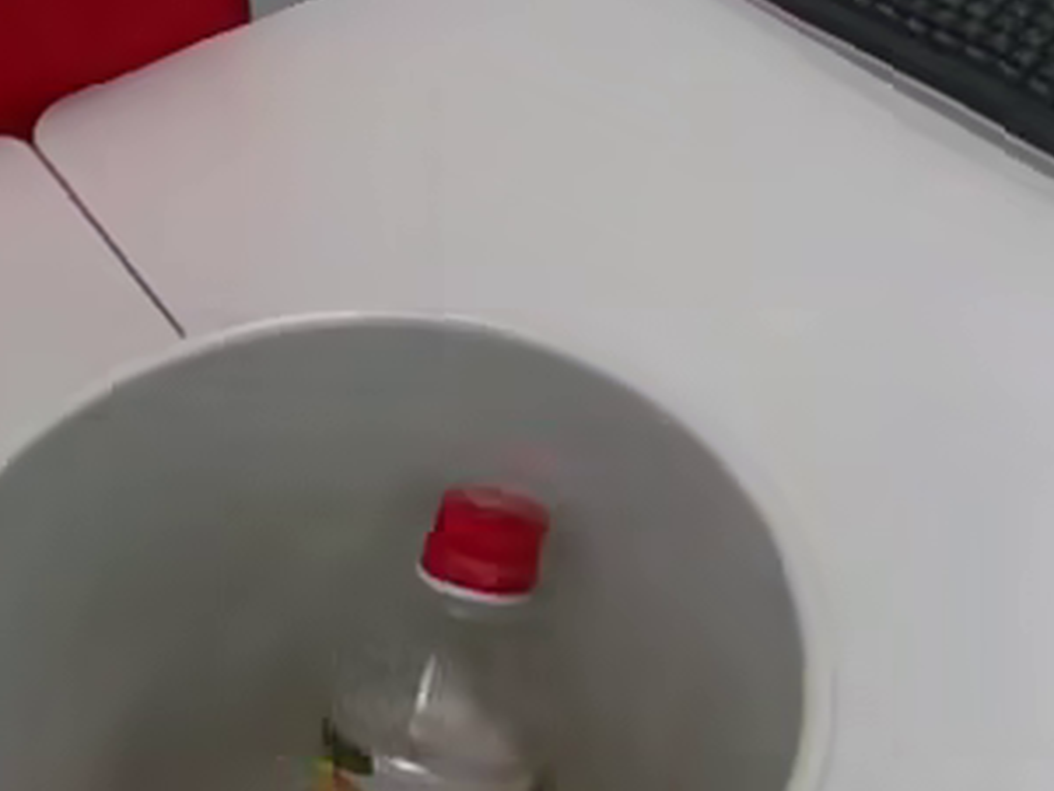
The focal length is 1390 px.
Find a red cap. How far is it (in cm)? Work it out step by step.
Pixel: (474, 537)
Edges: (432, 528), (538, 554)
Size in pixels = √((538 - 432)² + (554 - 528)²) = 109 px
Real size ≈ 2.9 cm
Distance from the camera = focal length · real size / size in pixels = 1390 · 2.9 / 109 = 37.0 cm
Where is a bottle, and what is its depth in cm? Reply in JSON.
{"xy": [425, 785], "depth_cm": 36.0}
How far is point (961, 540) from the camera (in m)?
0.580
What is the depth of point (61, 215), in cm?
77.1
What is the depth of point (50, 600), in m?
0.365
